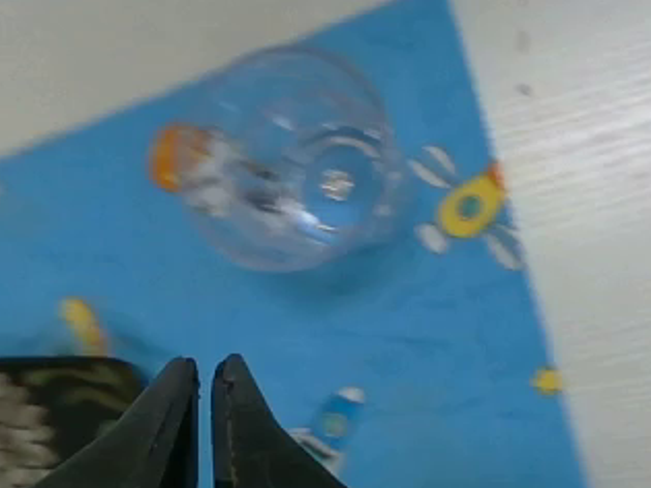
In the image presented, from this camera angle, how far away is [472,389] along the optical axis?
14.30 inches

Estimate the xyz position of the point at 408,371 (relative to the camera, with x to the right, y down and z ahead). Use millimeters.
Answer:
(36, 57, 371)

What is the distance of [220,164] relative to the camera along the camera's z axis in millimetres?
404

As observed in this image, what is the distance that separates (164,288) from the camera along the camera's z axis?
407mm

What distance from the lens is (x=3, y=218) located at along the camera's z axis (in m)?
0.44

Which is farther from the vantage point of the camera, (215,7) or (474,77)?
(215,7)

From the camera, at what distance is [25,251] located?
432 mm

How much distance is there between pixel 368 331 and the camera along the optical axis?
1.238 feet

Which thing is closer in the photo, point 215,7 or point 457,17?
point 457,17

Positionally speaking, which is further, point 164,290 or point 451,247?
point 164,290

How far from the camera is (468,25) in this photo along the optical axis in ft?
1.24

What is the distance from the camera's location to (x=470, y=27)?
376 mm

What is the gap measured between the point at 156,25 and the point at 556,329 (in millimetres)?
247

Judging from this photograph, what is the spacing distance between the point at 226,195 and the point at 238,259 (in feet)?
0.11

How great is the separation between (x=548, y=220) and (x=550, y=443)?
0.09 m

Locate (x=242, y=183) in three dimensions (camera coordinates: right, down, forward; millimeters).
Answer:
(-41, -30, 400)

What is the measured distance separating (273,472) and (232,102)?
1.086 feet

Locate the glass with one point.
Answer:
[294, 158]
